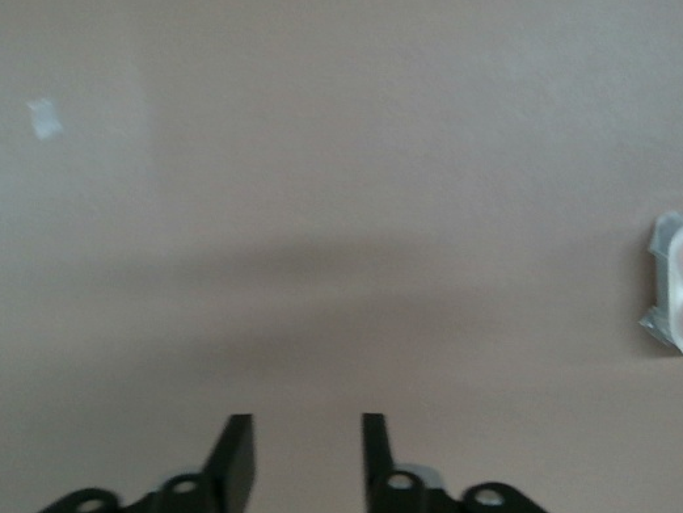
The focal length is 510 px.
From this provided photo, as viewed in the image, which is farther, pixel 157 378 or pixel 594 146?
pixel 157 378

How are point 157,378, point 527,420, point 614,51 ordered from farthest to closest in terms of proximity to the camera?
point 157,378 → point 527,420 → point 614,51

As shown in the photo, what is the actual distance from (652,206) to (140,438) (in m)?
0.47

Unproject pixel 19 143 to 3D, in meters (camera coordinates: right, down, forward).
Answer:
(-0.275, -0.096, 0.428)

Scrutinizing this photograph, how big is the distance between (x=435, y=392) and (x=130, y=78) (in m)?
0.36

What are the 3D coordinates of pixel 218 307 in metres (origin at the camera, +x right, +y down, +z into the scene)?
(-0.105, 0.043, 0.432)

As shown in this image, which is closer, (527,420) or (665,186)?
(665,186)

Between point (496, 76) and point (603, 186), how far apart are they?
0.382ft

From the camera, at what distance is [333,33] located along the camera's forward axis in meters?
0.39

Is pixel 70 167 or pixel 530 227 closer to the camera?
pixel 530 227

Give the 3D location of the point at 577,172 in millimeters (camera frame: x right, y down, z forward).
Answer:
(178, -63, 383)

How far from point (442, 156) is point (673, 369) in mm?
247

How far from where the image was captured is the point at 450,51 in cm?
37.8

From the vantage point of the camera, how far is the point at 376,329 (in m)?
0.42

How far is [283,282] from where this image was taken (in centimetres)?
42.2

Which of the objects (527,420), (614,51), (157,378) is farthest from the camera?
(157,378)

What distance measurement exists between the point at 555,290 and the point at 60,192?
1.369ft

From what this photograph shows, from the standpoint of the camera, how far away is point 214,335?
43.7 cm

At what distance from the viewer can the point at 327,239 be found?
16.23 inches

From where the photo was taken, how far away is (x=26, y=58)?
0.41 meters

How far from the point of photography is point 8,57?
1.365 feet

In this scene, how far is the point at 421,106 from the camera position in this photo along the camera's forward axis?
38.7cm

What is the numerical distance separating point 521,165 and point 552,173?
2.4 centimetres
